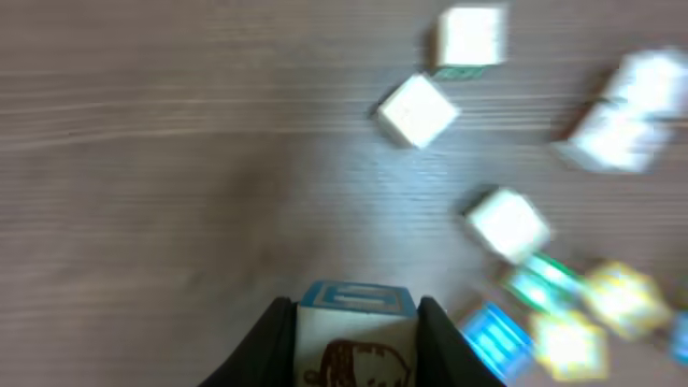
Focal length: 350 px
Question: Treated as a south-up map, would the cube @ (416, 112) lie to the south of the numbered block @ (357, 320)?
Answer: Yes

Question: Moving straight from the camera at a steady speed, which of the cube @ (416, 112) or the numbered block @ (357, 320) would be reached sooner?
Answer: The numbered block

